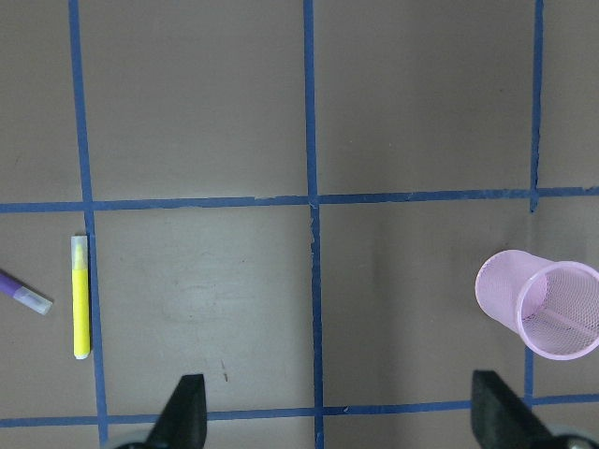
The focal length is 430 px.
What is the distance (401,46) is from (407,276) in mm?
246

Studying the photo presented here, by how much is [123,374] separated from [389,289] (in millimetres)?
309

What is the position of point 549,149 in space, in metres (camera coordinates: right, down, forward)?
(0.268, -0.081, 0.470)

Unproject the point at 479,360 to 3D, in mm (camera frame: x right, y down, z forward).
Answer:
(199, 155, 490)

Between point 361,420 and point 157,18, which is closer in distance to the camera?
point 157,18

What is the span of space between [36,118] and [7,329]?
230 mm

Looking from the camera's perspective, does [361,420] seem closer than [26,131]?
No

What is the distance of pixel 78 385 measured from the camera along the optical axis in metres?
0.476

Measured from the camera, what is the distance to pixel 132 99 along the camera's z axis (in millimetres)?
449

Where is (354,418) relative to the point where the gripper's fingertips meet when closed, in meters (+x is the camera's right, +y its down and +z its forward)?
(0.046, 0.163, 0.330)

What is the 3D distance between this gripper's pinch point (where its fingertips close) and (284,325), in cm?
32.3

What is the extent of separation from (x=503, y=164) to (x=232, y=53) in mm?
311

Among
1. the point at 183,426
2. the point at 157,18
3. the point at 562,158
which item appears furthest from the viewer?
the point at 562,158

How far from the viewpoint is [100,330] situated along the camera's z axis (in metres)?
0.471

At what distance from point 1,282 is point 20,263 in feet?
0.089

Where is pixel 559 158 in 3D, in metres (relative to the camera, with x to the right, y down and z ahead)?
(0.279, -0.071, 0.471)

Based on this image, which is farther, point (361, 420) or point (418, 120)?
point (361, 420)

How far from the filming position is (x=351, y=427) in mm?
491

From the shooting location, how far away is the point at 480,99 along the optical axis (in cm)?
46.2

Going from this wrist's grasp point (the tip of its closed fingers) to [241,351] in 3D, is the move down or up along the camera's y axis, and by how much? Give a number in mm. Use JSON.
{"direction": "down", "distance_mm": 83}

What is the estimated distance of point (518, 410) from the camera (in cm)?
11.8

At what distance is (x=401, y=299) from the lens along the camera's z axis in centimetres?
47.9

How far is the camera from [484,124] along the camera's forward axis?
46.4 cm

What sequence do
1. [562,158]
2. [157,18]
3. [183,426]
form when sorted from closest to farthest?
[183,426] < [157,18] < [562,158]

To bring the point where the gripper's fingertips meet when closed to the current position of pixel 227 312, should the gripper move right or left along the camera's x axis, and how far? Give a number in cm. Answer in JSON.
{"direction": "left", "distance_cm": 9.5}

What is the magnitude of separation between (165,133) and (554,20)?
428 mm

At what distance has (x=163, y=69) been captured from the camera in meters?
0.447
